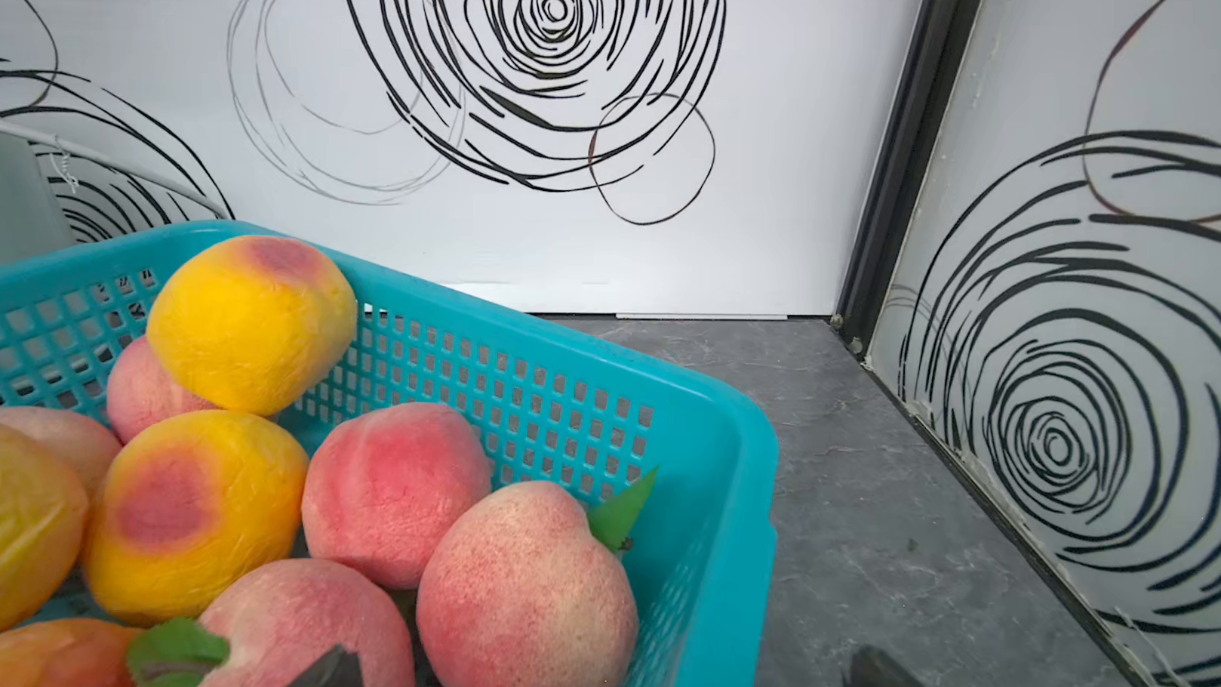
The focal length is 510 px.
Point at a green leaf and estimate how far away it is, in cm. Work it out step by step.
Position in the image: (173, 651)
Edge pixels: (132, 676), (222, 638)
Size in pixels = sqrt((222 - 132)^2 + (676 - 638)^2) = 98 px
Real size: about 2.8 cm
Distance = focal length * real size / size in pixels = 510 * 2.8 / 98 = 14.6 cm
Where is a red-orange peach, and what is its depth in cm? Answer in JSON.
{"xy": [299, 608], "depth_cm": 15.6}
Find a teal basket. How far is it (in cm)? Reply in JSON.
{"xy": [581, 413], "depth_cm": 23.3}
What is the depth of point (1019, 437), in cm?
35.0
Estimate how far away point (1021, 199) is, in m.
0.351
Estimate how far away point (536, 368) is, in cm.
24.1
